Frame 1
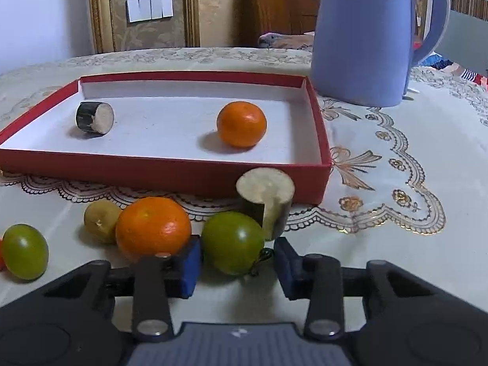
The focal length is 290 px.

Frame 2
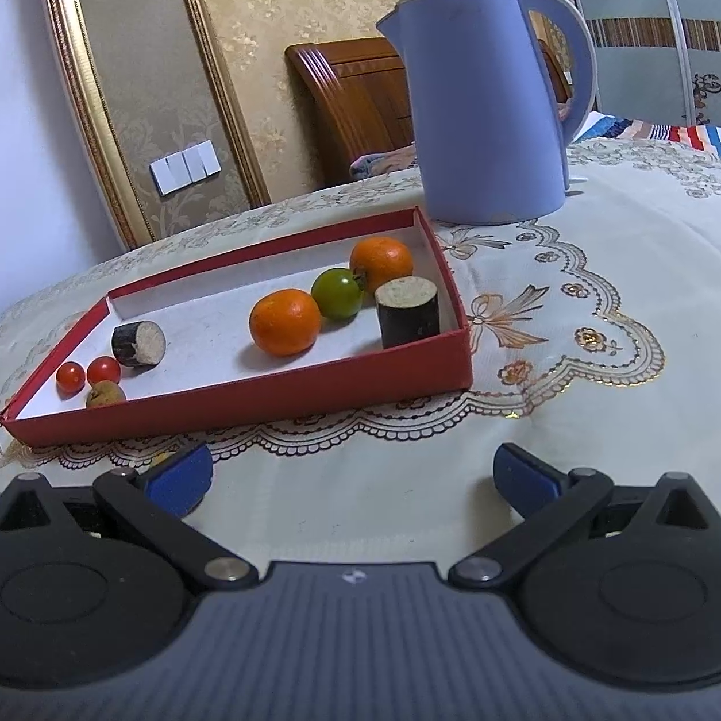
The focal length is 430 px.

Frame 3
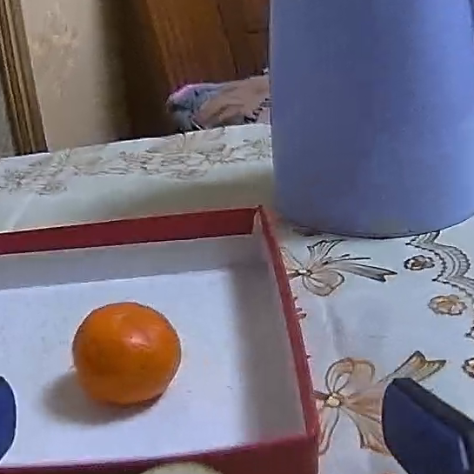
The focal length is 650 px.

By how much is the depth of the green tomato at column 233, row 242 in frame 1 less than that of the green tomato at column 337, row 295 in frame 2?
4.8 inches
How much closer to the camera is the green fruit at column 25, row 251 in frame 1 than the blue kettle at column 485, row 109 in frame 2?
7.5 inches
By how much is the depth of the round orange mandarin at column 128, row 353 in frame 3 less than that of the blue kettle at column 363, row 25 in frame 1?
2.8 inches
